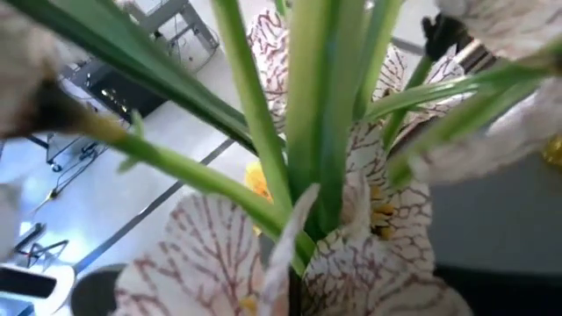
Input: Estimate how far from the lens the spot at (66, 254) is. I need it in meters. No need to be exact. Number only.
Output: 2.1
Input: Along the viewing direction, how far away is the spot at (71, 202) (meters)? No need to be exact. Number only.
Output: 2.5
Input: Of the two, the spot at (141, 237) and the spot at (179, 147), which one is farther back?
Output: spot at (179, 147)
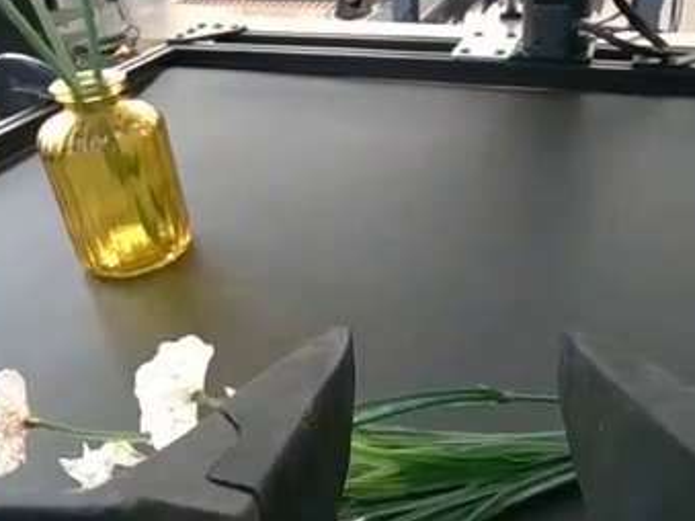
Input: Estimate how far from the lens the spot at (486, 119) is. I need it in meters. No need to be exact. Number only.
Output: 0.5
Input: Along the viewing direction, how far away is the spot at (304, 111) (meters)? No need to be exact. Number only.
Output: 0.5
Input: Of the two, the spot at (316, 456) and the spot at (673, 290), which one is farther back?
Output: spot at (673, 290)
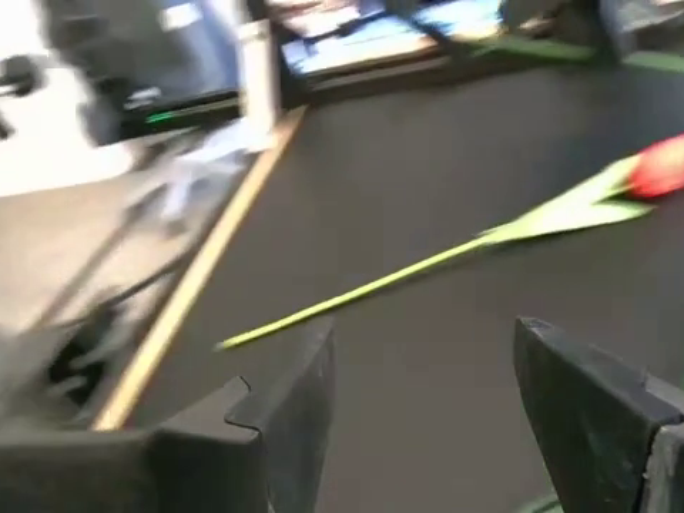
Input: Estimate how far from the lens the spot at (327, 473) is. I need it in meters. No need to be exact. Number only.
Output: 0.2
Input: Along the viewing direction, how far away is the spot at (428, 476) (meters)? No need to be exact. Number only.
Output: 0.2
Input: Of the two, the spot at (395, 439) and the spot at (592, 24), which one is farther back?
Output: spot at (592, 24)
